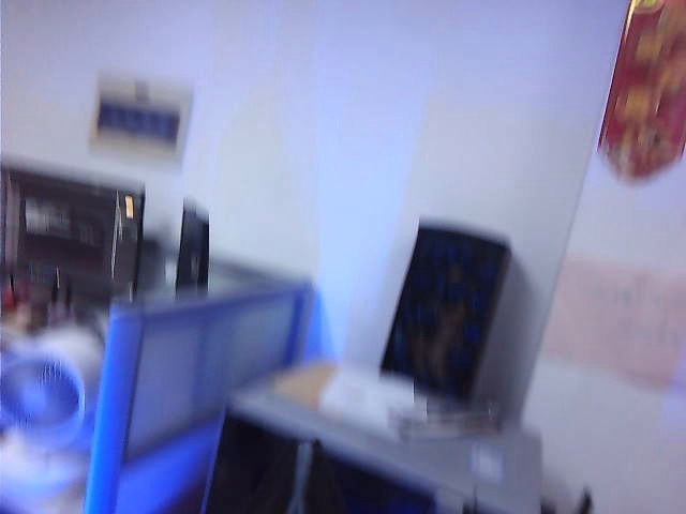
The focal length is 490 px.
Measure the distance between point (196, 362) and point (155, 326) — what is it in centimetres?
17.1

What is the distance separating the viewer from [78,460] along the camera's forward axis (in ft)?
3.30

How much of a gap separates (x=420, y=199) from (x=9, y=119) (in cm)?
163.4

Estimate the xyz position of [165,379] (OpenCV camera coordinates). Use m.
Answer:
(-0.339, 0.230, 0.904)

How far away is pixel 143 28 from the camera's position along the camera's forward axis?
1.58 metres

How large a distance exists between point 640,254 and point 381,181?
62.9 centimetres

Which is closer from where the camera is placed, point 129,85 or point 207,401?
point 207,401

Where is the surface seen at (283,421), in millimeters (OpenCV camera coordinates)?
(-95, 240, 706)

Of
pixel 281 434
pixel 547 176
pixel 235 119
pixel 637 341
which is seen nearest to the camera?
pixel 281 434

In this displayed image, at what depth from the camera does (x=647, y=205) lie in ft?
2.94

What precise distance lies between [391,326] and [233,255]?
0.58 metres

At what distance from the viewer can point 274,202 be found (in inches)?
55.84

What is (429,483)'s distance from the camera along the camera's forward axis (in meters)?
0.63

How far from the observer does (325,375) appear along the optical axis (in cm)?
90.9

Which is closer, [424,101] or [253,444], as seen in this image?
[253,444]

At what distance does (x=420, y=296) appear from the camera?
116.0cm

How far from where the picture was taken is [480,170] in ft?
3.92

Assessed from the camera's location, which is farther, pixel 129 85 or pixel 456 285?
pixel 129 85

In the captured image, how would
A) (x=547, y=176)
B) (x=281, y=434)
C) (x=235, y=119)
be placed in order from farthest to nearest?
(x=235, y=119) → (x=547, y=176) → (x=281, y=434)

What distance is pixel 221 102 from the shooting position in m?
1.48

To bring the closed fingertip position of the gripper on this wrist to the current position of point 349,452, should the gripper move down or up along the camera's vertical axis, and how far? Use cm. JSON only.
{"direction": "down", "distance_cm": 23.1}

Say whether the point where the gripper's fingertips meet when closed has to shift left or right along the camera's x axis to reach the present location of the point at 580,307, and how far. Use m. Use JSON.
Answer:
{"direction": "right", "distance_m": 0.453}

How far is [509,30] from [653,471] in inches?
38.80

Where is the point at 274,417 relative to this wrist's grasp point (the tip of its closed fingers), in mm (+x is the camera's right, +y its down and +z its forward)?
(-99, 199, 616)

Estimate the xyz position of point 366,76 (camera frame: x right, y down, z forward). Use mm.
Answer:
(45, -477, 1302)

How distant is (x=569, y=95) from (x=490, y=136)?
0.620 feet

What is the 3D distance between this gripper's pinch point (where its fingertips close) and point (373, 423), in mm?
696
